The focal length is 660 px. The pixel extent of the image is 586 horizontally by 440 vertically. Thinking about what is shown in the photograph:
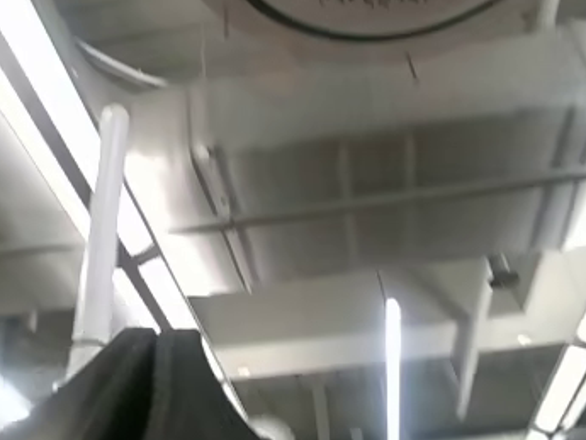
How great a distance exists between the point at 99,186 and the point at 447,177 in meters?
1.881

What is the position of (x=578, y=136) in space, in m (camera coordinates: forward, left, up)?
(2.353, -0.979, 0.290)

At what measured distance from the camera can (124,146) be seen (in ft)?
2.925

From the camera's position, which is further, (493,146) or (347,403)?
(347,403)

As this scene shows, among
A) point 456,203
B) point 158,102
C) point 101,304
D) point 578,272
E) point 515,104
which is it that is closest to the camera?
point 101,304

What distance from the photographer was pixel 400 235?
9.083 feet

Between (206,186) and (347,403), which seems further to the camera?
(347,403)

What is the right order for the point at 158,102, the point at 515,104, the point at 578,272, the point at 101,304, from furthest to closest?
the point at 578,272 > the point at 158,102 > the point at 515,104 > the point at 101,304

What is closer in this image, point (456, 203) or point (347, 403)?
point (456, 203)

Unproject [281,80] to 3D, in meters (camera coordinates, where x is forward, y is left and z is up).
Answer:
(2.427, 0.046, 0.516)

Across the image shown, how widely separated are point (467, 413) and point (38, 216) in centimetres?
336.3

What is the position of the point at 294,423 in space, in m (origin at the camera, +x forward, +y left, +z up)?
(4.807, -0.002, -1.447)

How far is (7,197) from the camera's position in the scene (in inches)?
94.17

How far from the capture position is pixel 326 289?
11.641 ft

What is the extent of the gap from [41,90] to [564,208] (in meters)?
1.990

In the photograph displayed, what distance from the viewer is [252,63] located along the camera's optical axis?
2564mm

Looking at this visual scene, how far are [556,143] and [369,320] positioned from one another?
1.701 meters

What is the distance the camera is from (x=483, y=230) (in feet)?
9.059

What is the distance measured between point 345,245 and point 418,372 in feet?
7.505

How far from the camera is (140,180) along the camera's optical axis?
2458 mm

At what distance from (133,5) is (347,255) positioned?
4.460 ft

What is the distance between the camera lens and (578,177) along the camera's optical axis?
2.510 m

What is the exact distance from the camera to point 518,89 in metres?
2.266
